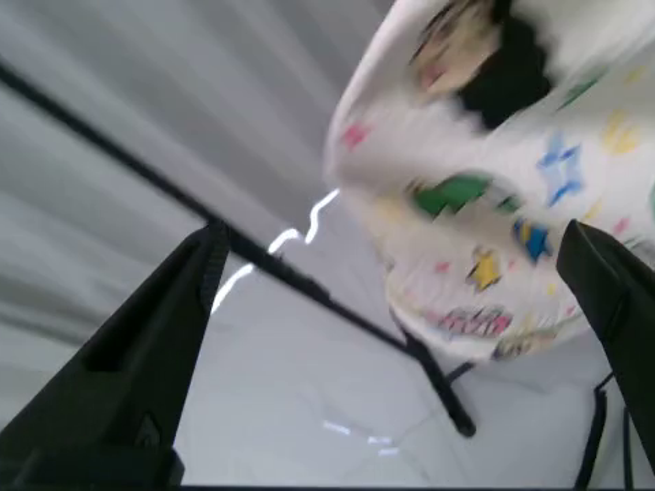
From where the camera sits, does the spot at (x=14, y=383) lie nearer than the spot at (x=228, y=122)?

No.

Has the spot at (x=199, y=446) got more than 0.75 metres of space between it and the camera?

Yes.

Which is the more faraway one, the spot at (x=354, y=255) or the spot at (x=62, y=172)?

The spot at (x=354, y=255), it's more distant.

